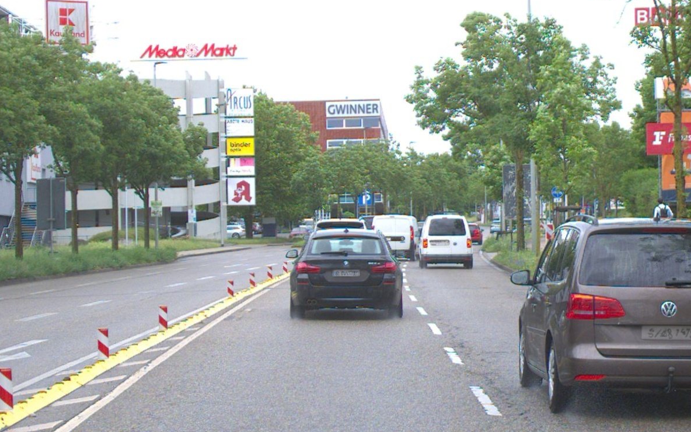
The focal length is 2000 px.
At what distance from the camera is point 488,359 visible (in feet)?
75.5

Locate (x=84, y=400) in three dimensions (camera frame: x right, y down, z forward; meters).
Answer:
(-2.35, 1.65, 18.02)

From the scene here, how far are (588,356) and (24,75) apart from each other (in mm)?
51581

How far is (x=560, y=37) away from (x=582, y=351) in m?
47.0

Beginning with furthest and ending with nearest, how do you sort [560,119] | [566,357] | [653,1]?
[560,119] > [653,1] > [566,357]

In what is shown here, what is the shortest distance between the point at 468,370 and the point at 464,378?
129 centimetres

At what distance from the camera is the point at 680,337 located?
1520 cm

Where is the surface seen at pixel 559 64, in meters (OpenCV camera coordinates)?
(6.64, -4.66, 62.03)

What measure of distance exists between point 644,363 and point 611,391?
1.10 ft

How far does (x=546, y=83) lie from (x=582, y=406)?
155 feet

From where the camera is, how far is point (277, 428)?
15570mm

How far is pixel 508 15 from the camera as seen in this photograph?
72.3m

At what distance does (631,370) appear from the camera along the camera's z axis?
15.1 m

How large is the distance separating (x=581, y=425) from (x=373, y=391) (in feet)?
11.3

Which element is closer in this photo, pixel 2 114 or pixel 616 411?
pixel 616 411

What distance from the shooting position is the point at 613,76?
6135cm

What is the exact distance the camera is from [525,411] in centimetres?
1673

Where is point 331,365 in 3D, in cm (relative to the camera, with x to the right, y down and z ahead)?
(-16, 164, 2199)

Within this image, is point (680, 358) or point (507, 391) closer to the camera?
point (680, 358)

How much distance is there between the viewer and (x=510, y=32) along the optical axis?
70.2m

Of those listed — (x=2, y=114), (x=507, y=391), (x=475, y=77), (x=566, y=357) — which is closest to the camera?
(x=566, y=357)

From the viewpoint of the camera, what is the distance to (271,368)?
21894 millimetres

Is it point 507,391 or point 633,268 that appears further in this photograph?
point 507,391
